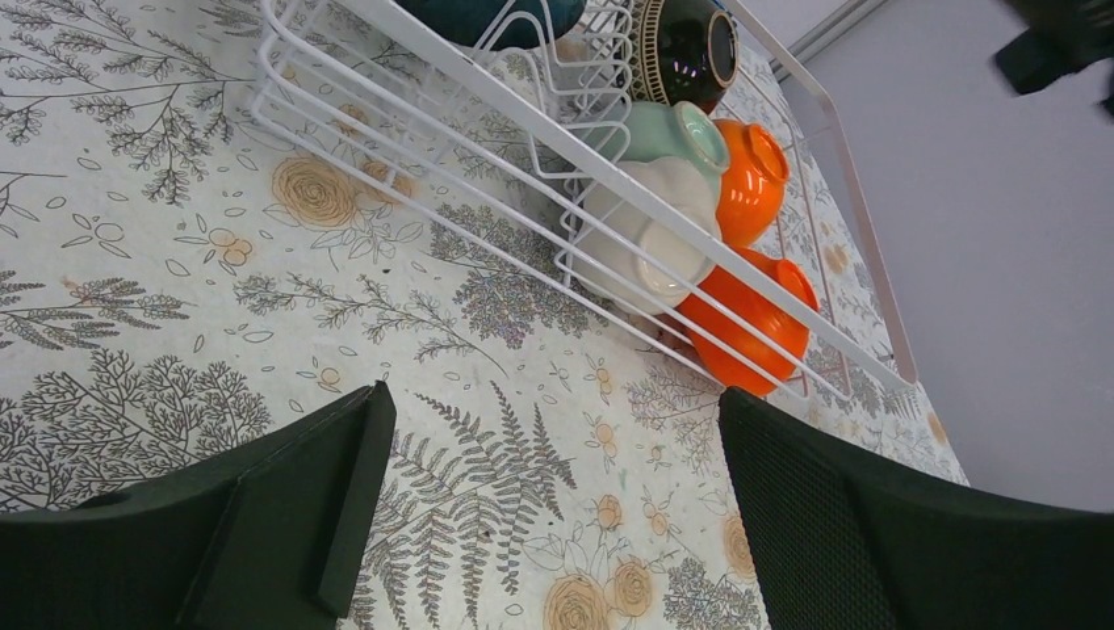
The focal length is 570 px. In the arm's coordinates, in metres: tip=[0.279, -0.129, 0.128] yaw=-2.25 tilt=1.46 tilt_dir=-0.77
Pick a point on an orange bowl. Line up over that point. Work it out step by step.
Orange bowl: at (779, 334)
Going straight down, the gripper lands at: (372, 489)
Offset right in the picture ≈ 0.221 m
Offset up in the picture ≈ 0.122 m
Picture right, in the arm's axes = (cos(yaw), sin(yaw)) = (cos(-2.25), sin(-2.25)) = (-0.628, -0.778)
Picture up, in the arm's axes = (-sin(yaw), cos(yaw)) = (0.778, -0.628)
Move = offset right × picture right + offset up × picture up = 0.221 × (-0.628, -0.778) + 0.122 × (0.778, -0.628) = (-0.044, -0.249) m
Target = tip + move = (0.279, -0.129) + (-0.044, -0.249) = (0.235, -0.378) m
Length of the move = √((-0.044)² + (-0.249)²) = 0.253 m
Already lined up (within 0.02 m)? 0.253 ≥ 0.02, so no
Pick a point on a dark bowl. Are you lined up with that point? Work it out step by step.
Dark bowl: at (686, 38)
Going straight down, the gripper lands at: (372, 489)
Offset right in the picture ≈ 0.128 m
Offset up in the picture ≈ 0.313 m
Picture right, in the arm's axes = (cos(yaw), sin(yaw)) = (cos(-2.25), sin(-2.25)) = (-0.628, -0.778)
Picture up, in the arm's axes = (-sin(yaw), cos(yaw)) = (0.778, -0.628)
Move = offset right × picture right + offset up × picture up = 0.128 × (-0.628, -0.778) + 0.313 × (0.778, -0.628) = (0.163, -0.296) m
Target = tip + move = (0.279, -0.129) + (0.163, -0.296) = (0.442, -0.425) m
Length of the move = √(0.163² + (-0.296)²) = 0.338 m
Lined up (within 0.02 m)? 0.338 ≥ 0.02, so no
